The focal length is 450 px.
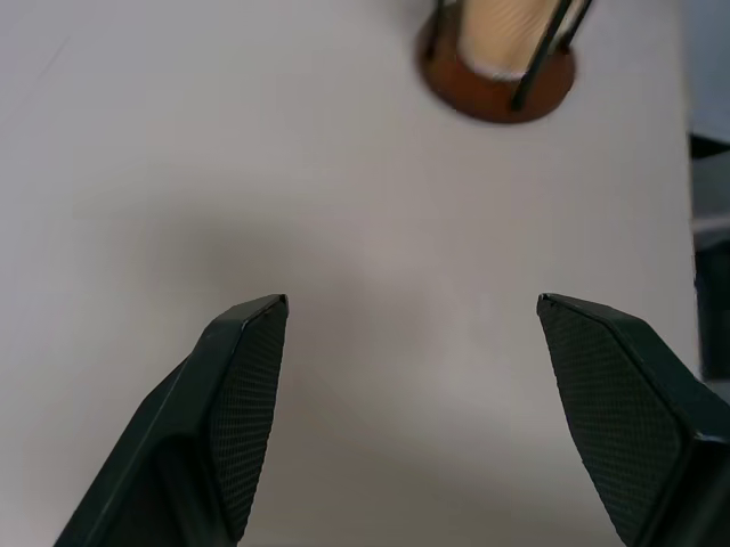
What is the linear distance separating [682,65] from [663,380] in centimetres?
33.4

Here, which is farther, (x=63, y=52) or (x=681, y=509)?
(x=63, y=52)

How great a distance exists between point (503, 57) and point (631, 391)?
0.247 m

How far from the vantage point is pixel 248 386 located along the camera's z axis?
7.5 cm

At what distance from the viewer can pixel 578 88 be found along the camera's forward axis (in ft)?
0.949

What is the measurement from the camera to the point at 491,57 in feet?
0.871

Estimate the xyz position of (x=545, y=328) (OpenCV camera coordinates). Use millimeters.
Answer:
(41, 12, 102)

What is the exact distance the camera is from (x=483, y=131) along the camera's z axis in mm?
273

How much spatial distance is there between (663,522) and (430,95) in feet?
0.862

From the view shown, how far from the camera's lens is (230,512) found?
6.8 centimetres

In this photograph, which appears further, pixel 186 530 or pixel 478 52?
pixel 478 52

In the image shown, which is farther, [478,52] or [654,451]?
[478,52]

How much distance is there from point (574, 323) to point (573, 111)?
0.798ft

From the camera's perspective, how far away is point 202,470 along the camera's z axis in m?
0.061

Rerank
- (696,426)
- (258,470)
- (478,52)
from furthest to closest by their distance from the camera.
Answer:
1. (478,52)
2. (258,470)
3. (696,426)

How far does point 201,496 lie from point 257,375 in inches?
0.86

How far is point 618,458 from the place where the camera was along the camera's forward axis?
0.071m

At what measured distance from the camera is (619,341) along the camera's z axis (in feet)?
0.237

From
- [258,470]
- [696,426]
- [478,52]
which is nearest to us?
[696,426]

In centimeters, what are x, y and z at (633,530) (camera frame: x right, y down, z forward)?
(4.1, 3.9, 6.8)

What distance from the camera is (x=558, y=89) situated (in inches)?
11.02

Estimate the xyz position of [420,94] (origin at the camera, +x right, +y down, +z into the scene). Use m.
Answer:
(0.034, -0.114, 0.280)

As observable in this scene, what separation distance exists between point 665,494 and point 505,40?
254 mm
